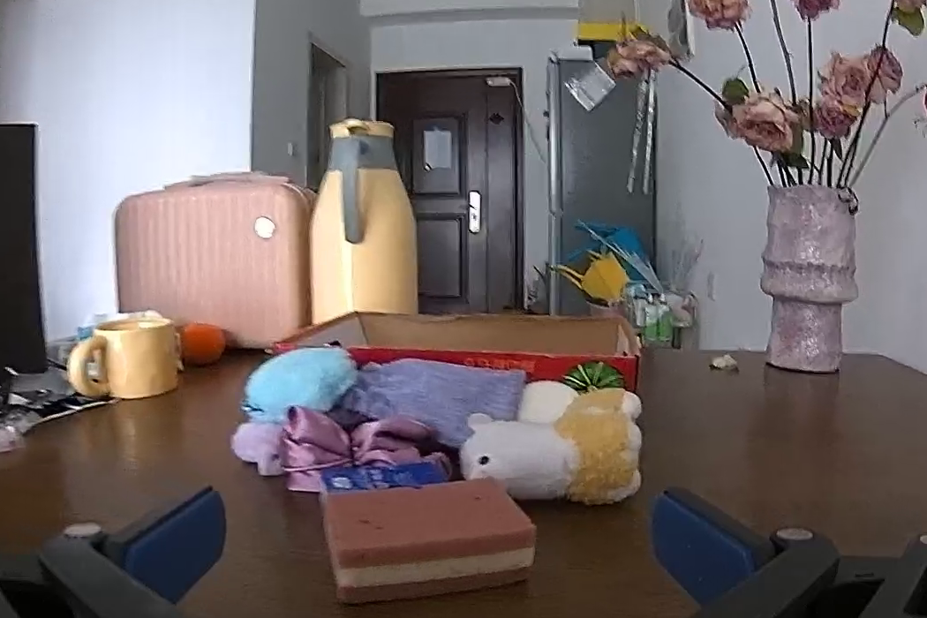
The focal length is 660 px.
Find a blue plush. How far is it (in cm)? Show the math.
Position in the image: (314, 375)
Edge pixels: (244, 396), (355, 369)
Size in pixels = sqrt((355 - 244)**2 + (396 - 369)**2) = 114 px
Physical size ~ 8.8 cm
Distance = focal length * physical size / size in pixels = 660 * 8.8 / 114 = 50.9 cm
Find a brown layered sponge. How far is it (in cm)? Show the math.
Position in the image: (462, 534)
Edge pixels: (330, 549), (535, 529)
Size in pixels = sqrt((535 - 330)**2 + (549 - 529)**2) = 206 px
Physical size ~ 10.1 cm
Distance = focal length * physical size / size in pixels = 660 * 10.1 / 206 = 32.4 cm
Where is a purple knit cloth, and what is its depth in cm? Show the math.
Position in the image: (437, 395)
Edge pixels: (347, 393), (517, 412)
Size in pixels = sqrt((517 - 347)**2 + (412 - 393)**2) = 171 px
Physical size ~ 13.0 cm
Distance = focal length * physical size / size in pixels = 660 * 13.0 / 171 = 50.2 cm
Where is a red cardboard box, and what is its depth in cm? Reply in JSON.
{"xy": [456, 331], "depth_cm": 78.6}
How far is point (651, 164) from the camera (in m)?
3.217
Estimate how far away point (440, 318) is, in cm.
79.3
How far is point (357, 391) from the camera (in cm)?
49.9
